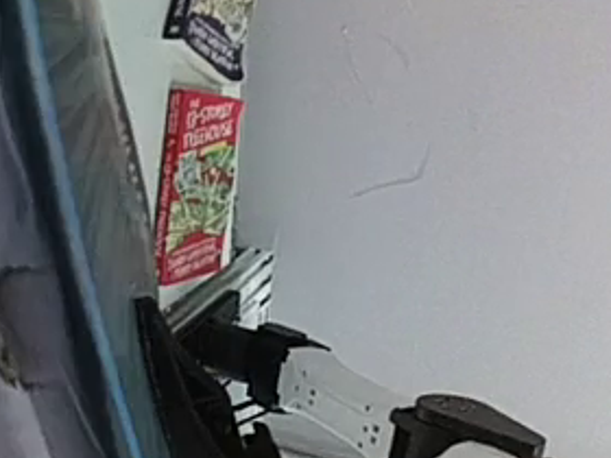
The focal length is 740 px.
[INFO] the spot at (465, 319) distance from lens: 37.0 in
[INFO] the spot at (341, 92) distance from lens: 35.3 in
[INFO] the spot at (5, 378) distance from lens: 3.1 in
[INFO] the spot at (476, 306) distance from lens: 36.5 in
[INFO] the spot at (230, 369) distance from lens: 32.4 in
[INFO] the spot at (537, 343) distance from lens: 36.1 in
